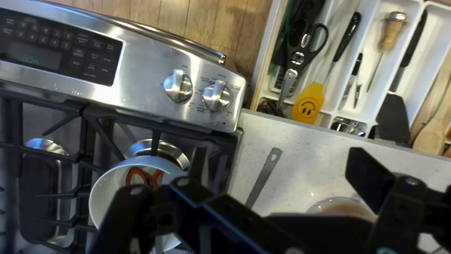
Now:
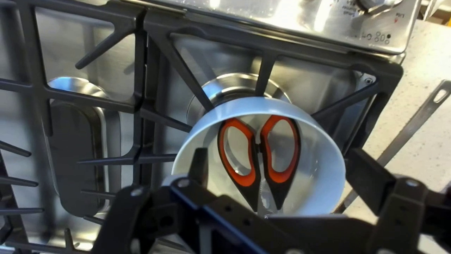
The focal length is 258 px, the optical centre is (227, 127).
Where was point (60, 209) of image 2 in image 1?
[19, 240]
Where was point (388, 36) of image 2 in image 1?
[224, 123]
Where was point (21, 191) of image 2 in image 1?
out of view
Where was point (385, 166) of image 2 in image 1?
[253, 205]
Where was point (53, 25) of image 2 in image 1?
[35, 108]
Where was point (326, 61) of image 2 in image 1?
[188, 136]
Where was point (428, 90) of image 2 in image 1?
[265, 153]
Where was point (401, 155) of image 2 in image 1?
[262, 197]
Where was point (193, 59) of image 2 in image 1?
[122, 130]
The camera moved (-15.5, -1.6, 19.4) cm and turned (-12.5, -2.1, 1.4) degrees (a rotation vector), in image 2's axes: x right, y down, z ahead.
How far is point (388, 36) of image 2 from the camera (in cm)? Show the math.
In image 1: (224, 123)
Lens distortion: small
Corrected for the turn = (224, 123) rotated by (12.5, 2.1, -1.4) degrees = (233, 66)
Disparity in x = 233 − 388 = -155 px
Pixels from centre = 233 − 227 = 6 px
Depth = (focal length × move right − pixels from centre × move ahead) / disparity = (258 × (-15.5) − 6 × 19.4) / (-155) = (-3999 − 116.4) / (-155) = -4115.4 / (-155) = 26.6 cm
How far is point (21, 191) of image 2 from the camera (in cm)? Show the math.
In image 1: out of view, so can't triangulate
Depth by eye ≈ 49.5 cm
